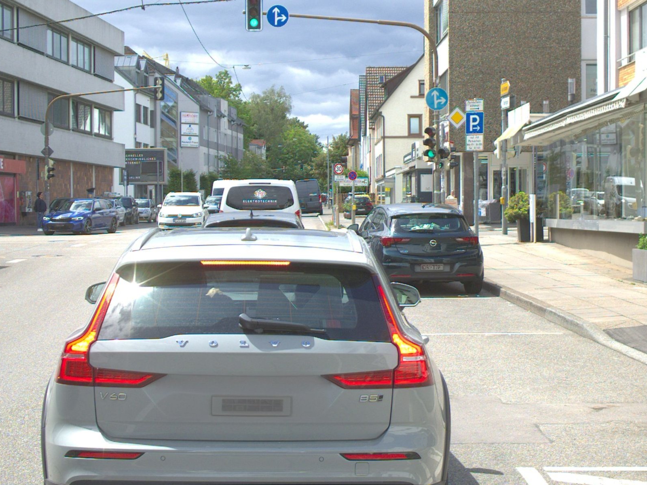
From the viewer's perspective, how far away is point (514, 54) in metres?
53.1

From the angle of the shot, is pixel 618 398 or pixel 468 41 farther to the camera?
pixel 468 41

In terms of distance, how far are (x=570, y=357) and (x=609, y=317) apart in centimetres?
292

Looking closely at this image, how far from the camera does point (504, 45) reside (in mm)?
53134

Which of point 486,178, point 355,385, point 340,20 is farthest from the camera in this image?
point 486,178

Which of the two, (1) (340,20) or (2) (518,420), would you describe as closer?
(2) (518,420)

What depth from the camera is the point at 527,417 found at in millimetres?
10640

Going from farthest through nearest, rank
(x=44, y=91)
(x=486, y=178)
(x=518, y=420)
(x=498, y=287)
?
1. (x=44, y=91)
2. (x=486, y=178)
3. (x=498, y=287)
4. (x=518, y=420)

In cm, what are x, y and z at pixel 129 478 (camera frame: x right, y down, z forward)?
(-78, 95, 559)

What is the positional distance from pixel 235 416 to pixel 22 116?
2490 inches

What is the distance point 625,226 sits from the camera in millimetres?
25865

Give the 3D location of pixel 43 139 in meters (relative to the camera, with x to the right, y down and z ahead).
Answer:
(-13.89, -5.10, 68.47)

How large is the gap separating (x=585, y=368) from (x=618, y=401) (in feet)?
7.06

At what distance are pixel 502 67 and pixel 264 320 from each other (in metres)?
46.7

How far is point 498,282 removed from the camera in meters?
23.4

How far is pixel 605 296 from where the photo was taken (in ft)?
65.1

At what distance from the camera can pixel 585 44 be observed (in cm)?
5305

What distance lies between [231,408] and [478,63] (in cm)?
4840

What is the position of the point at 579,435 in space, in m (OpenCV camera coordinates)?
(1.80, 1.35, 9.80)

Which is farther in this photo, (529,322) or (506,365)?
(529,322)

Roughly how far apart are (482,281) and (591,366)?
27.9 feet

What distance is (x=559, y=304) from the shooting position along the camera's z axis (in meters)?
19.0

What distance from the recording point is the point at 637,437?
9733 millimetres
